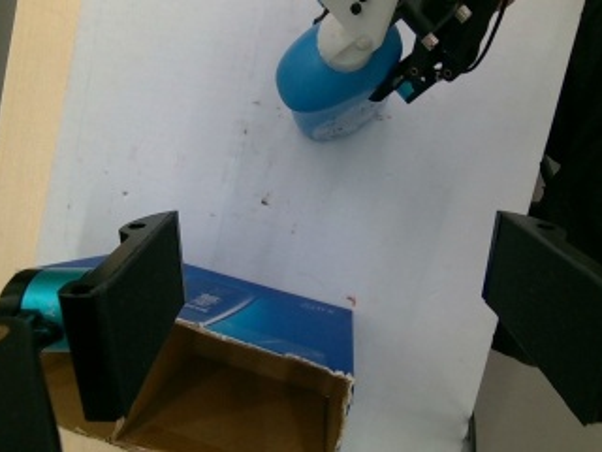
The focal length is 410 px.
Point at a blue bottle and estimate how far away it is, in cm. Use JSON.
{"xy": [324, 95], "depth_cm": 26.2}
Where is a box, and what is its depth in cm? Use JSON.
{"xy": [251, 381], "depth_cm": 41.9}
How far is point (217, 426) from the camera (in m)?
0.334
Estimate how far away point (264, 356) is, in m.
0.432
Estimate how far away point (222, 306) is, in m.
0.331
